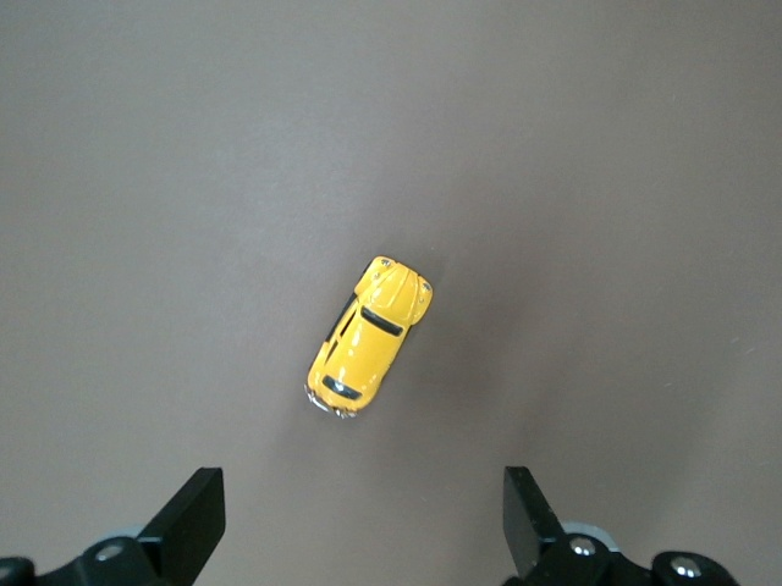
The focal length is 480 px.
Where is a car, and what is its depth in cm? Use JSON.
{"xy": [368, 335], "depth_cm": 29.4}
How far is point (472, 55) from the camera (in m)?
0.310
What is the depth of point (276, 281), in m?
0.314
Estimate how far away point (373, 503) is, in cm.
33.6
